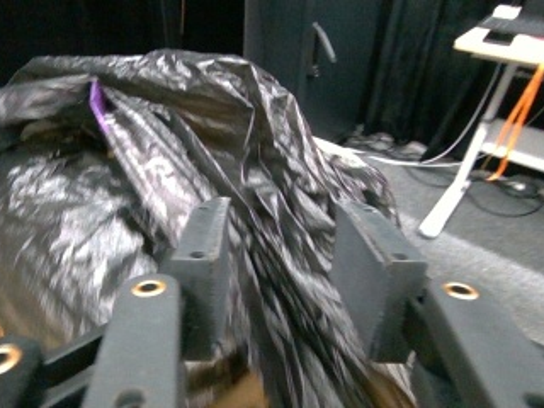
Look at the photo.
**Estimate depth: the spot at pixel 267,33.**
Estimated at 130.4 centimeters.

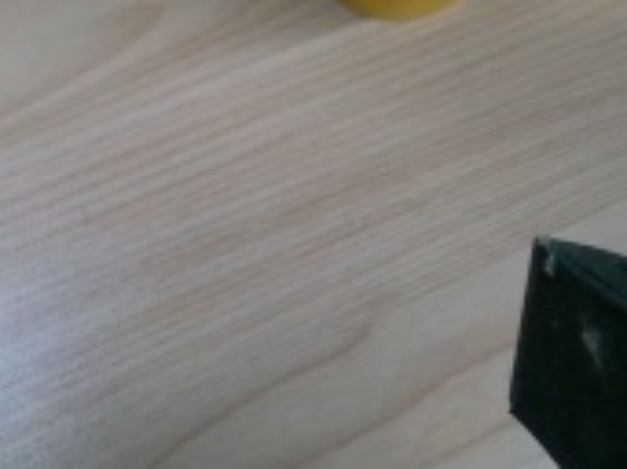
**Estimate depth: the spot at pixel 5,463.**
Estimated at 12.9 centimeters.

